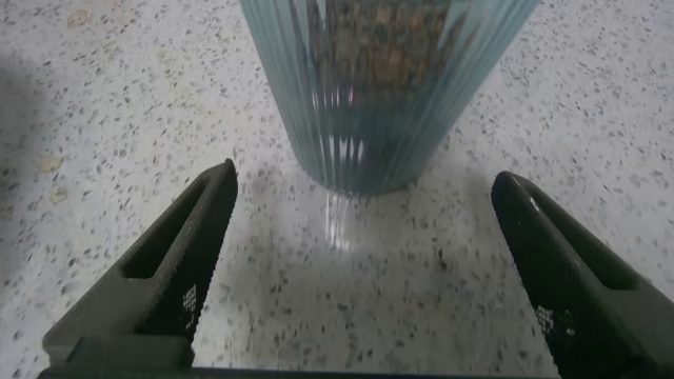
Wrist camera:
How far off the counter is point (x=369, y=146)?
4.6cm
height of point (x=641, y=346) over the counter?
8.0cm
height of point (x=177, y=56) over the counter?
0.0cm
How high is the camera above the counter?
14.9cm
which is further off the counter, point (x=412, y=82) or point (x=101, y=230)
point (x=412, y=82)
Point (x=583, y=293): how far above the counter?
7.0cm
